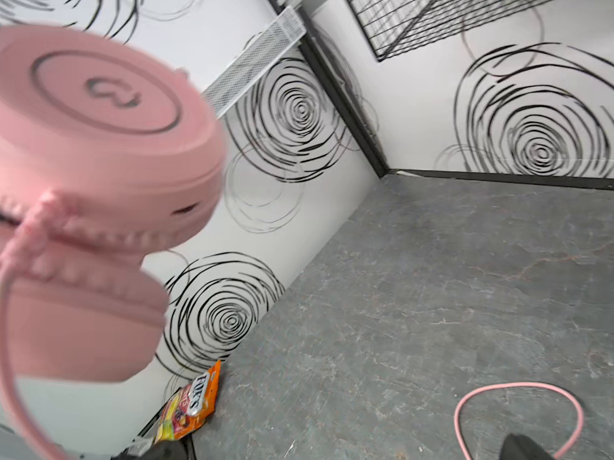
Would turning the camera left swing it toward or away from the earcup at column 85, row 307?
Answer: Toward
Taking x to grow rightward, would the offset dx = x_centre - x_object for the headphones be positive or negative?
Answer: Positive
